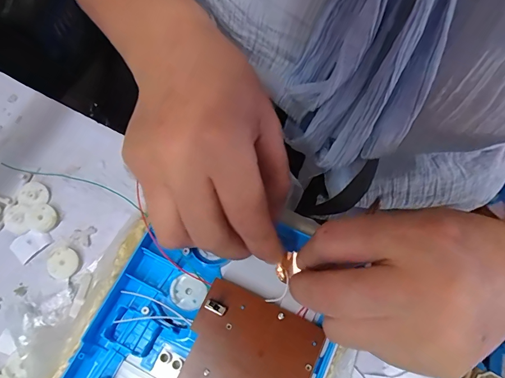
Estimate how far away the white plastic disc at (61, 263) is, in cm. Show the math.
Edge pixels: (46, 263), (80, 263)
Physical size: about 2.5 cm
Apparent size = 80 - 46 = 34 px
Focal length: about 360 px
Distance = focal length * physical size / apparent size = 360 * 2.5 / 34 = 26.5 cm
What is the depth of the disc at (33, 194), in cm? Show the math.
Edge pixels: (16, 194), (50, 194)
Physical size: about 2.7 cm
Apparent size = 50 - 16 = 34 px
Distance = focal length * physical size / apparent size = 360 * 2.7 / 34 = 28.6 cm
